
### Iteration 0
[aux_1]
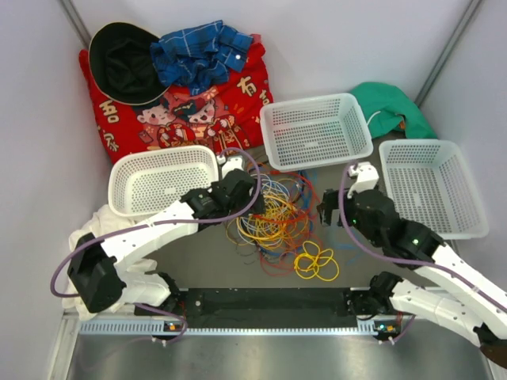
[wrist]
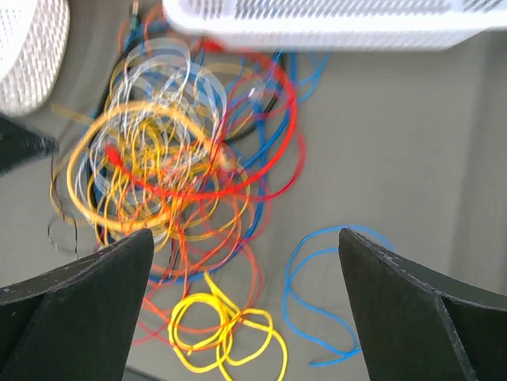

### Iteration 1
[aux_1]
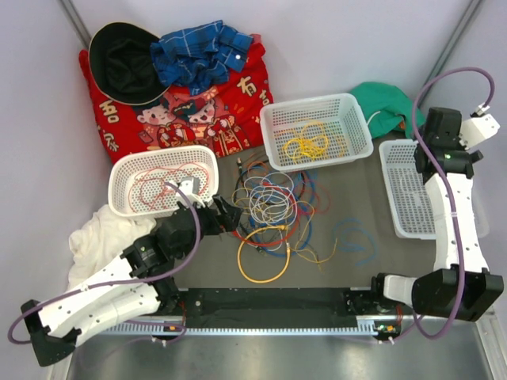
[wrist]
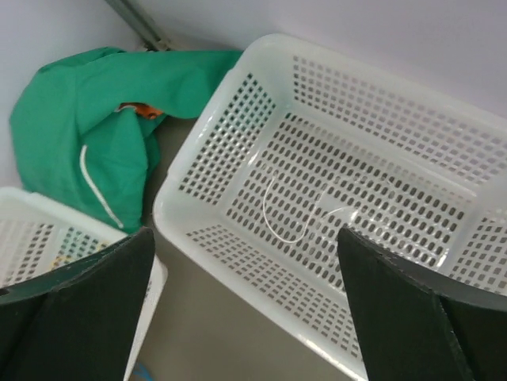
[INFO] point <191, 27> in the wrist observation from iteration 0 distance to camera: 30.3cm.
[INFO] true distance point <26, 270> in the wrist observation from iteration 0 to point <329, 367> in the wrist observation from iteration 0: 38.1cm.
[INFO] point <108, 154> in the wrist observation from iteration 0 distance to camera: 37.6cm.
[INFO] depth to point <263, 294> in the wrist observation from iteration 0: 34.1cm.
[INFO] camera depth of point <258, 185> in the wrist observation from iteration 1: 43.1cm.
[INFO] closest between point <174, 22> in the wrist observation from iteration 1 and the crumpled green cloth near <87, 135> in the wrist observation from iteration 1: The crumpled green cloth near <87, 135> in the wrist observation from iteration 1.
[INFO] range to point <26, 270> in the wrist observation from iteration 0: 38.7cm.
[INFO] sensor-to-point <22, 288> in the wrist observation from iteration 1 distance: 7.8cm.
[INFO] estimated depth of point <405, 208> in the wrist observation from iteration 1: 37.5cm.
